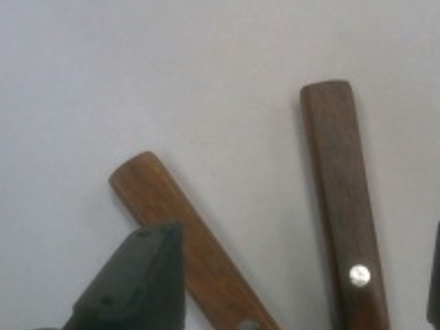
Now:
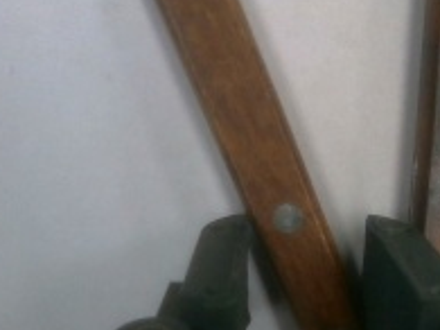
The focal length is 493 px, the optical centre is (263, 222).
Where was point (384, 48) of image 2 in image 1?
[291, 198]
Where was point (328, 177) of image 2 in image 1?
[273, 296]
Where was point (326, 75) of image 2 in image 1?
[255, 225]
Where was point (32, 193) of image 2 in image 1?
out of view
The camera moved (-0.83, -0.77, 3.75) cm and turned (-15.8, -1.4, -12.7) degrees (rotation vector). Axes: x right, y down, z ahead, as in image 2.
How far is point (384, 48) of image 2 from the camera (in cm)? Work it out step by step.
Match in image 1: (291, 198)
Lens distortion: small
Without the rotation = (291, 198) rotated by (15.8, 1.4, 12.7) degrees = (325, 66)
Disparity in x = 325 - 384 = -59 px
Pixels from centre = 325 - 263 = 62 px
Depth = (focal length * move right - pixels from centre * move ahead) / disparity = (493 * (-0.83) - 62 * 3.75) / (-59) = (-409.19 - 232.5) / (-59) = -641.69 / (-59) = 10.9 cm
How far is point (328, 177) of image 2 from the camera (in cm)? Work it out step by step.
Match in image 1: (273, 296)
Lens distortion: small
Without the rotation = (273, 296) rotated by (15.8, 1.4, 12.7) degrees = (284, 162)
Disparity in x = 284 - 328 = -44 px
Pixels from centre = 284 - 263 = 21 px
Depth = (focal length * move right - pixels from centre * move ahead) / disparity = (493 * (-0.83) - 21 * 3.75) / (-44) = (-409.19 - 78.75) / (-44) = -487.94 / (-44) = 11.1 cm
